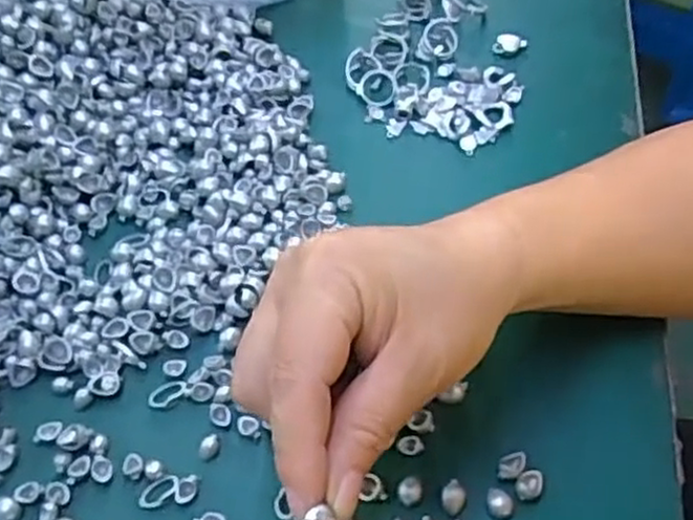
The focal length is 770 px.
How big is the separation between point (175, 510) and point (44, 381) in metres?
0.082

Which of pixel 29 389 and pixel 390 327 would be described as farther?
pixel 29 389

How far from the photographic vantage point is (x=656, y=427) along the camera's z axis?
310 mm

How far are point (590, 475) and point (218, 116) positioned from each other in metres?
0.249

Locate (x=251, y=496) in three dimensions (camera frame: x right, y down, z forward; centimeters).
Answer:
(-3.6, 9.3, 30.3)

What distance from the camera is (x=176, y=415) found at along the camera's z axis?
32.1 cm

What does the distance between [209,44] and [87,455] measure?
223 mm

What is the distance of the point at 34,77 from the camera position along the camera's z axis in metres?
0.390

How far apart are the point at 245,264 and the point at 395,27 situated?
0.171 m

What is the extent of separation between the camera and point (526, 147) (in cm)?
39.4

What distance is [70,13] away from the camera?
404 millimetres

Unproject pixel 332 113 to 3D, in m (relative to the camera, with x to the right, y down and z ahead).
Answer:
(-0.005, -0.077, 0.409)

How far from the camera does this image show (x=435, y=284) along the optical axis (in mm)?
242

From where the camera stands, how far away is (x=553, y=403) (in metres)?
0.314

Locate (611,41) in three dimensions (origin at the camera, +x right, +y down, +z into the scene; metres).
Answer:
(0.153, -0.125, 0.430)

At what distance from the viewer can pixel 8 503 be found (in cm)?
30.0

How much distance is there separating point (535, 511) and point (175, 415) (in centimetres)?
15.0

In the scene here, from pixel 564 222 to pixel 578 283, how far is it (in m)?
0.027

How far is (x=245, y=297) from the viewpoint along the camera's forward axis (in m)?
0.342
